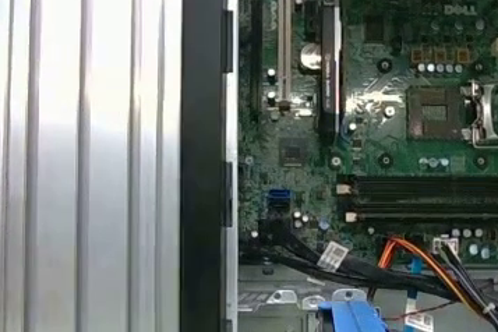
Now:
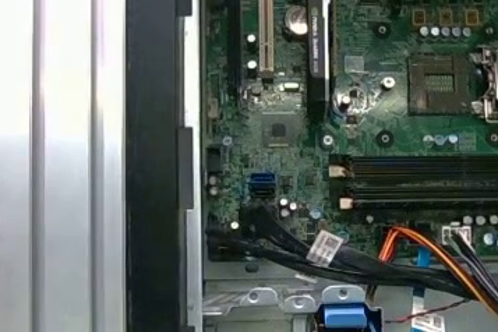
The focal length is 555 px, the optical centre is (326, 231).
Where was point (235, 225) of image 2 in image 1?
[255, 234]
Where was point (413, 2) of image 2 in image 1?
[412, 41]
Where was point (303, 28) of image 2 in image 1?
[316, 64]
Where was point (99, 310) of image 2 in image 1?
[134, 305]
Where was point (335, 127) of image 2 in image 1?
[342, 150]
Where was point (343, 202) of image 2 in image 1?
[349, 216]
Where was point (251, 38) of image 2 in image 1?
[271, 72]
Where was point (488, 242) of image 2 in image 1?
[474, 251]
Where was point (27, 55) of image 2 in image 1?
[74, 81]
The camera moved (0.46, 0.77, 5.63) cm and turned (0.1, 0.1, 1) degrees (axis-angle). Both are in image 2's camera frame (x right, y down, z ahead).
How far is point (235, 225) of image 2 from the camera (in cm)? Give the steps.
In image 1: (255, 234)
Lens distortion: small
Without the rotation = (255, 234) rotated by (-0.1, -0.1, -1) degrees = (254, 236)
Shift in x = 254 - 235 = 19 px
Pixels from centre = 254 - 326 = -72 px
Depth = (focal length * move right - pixels from centre * move ahead) / shift = (555 * 0.46 - (-72) * 5.63) / 19 = (255.3 - (-405.36)) / 19 = 660.66 / 19 = 34.8 cm
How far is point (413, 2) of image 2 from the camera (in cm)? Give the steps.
In image 1: (412, 41)
Lens distortion: small
Without the rotation = (412, 41) rotated by (-0.1, -0.1, -1) degrees = (408, 41)
Shift in y = 41 - 2 = 39 px
Pixels from centre = 41 - 231 = -190 px
Depth = (focal length * move down - pixels from centre * move ahead) / shift = (555 * 0.77 - (-190) * 5.63) / 39 = (427.35 - (-1069.7)) / 39 = 1497.05 / 39 = 38.4 cm
